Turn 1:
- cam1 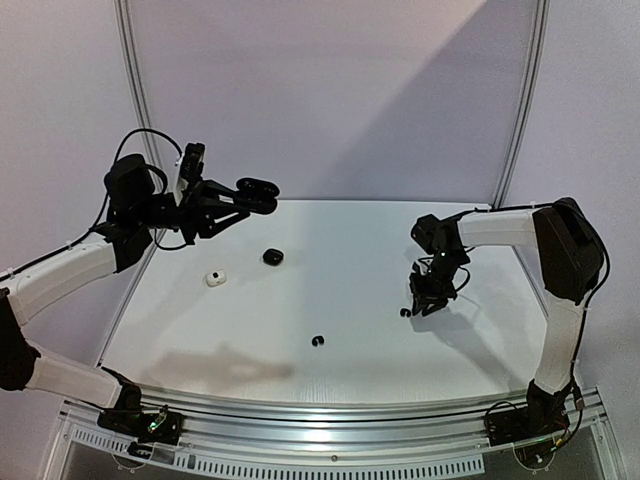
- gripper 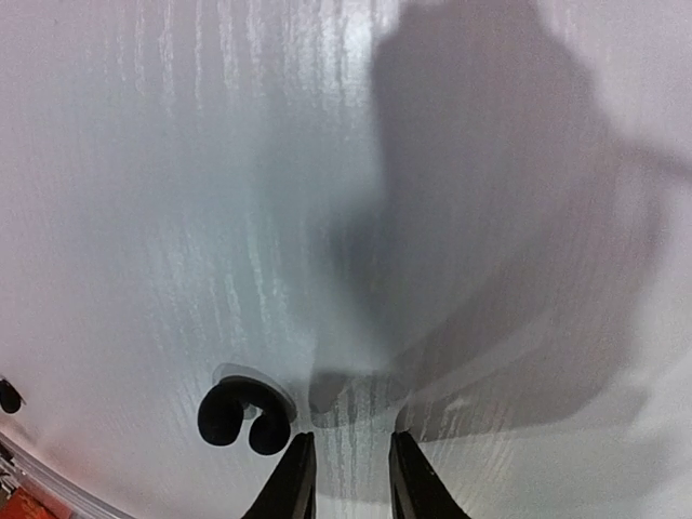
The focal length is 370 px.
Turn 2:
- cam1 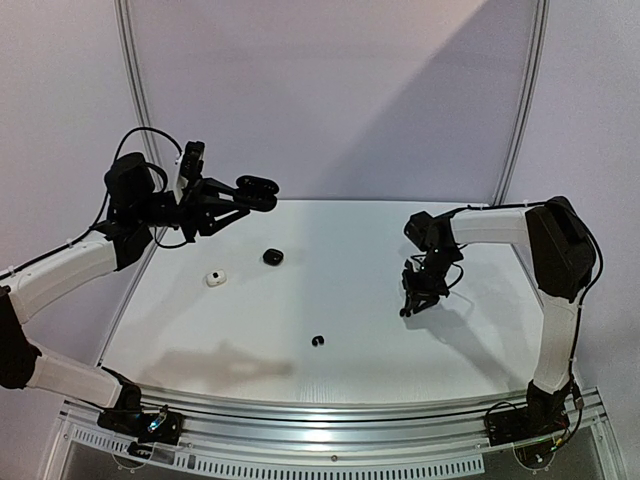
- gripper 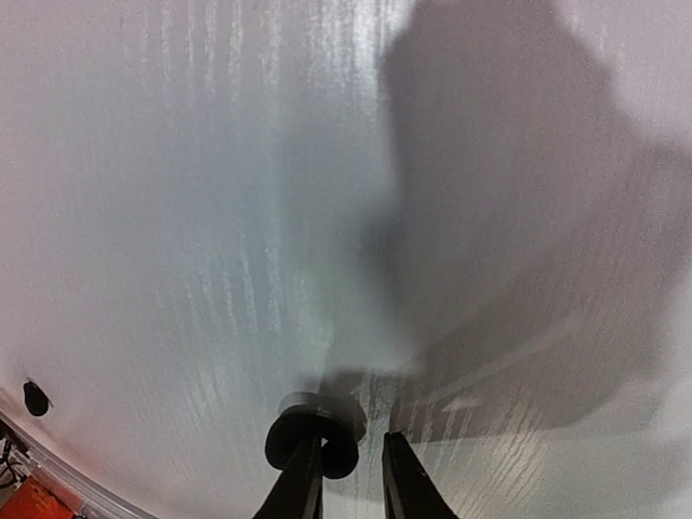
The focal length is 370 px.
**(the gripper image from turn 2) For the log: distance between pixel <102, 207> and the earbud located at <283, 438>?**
approximately 7.9 centimetres

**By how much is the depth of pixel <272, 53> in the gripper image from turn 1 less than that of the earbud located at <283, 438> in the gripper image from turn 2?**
3.6 centimetres

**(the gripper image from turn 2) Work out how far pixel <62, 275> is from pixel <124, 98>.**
approximately 7.4 centimetres

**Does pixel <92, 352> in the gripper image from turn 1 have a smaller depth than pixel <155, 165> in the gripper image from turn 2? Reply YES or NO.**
NO

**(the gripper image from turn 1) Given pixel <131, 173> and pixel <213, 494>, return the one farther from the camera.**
pixel <213, 494>

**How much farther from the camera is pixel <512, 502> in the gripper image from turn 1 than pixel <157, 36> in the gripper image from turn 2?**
4.7 centimetres

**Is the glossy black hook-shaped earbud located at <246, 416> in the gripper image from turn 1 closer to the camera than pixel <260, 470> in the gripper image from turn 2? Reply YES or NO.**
YES

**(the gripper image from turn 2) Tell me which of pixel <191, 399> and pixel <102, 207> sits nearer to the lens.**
pixel <102, 207>

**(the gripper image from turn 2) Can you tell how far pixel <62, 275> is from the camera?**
approximately 10.2 centimetres

